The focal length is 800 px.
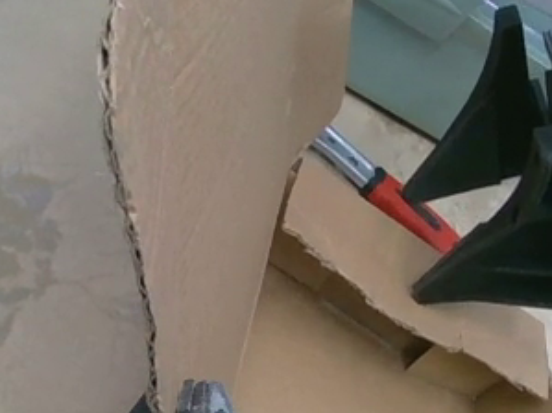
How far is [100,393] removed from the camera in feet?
1.137

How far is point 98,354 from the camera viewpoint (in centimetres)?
35.8

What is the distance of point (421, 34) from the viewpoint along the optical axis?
569 millimetres

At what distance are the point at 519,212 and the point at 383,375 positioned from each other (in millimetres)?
138

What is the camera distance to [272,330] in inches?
16.77

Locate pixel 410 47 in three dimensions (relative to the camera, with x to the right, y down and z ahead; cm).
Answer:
(9.4, -11.2, 57.8)

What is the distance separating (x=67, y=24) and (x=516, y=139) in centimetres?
27.1

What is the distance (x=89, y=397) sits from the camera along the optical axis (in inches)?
13.45

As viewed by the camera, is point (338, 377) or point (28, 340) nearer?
point (28, 340)

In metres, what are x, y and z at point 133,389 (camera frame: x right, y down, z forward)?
(-0.066, 0.085, 0.358)

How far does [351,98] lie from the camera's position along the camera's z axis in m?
0.622

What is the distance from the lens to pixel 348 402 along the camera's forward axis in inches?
16.81

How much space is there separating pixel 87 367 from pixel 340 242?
0.484 feet

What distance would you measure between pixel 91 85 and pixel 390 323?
0.729 ft

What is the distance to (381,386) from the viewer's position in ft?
1.474

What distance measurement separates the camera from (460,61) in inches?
22.98

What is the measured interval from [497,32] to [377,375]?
0.196 meters

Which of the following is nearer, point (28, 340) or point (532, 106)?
point (28, 340)

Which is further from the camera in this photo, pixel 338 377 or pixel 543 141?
pixel 338 377

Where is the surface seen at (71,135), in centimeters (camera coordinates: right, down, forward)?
(-11.2, -3.8, 43.1)

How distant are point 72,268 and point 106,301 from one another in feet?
0.075
